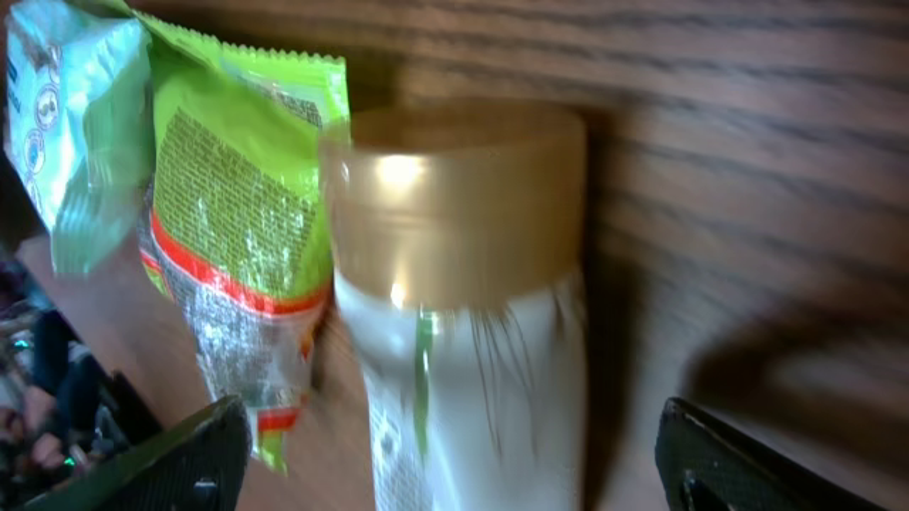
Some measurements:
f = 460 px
[request] Is the green packet near [247, 100] leftward or rightward of the gripper?
[reply] Left.
[request] Determine whether the gold cap near [452, 175] is within 0.024 m of the end-effector fingertips. True or false?
[reply] False.
[request] Camera-to-green packet near [247, 100] range?
[reply] 0.130 m.
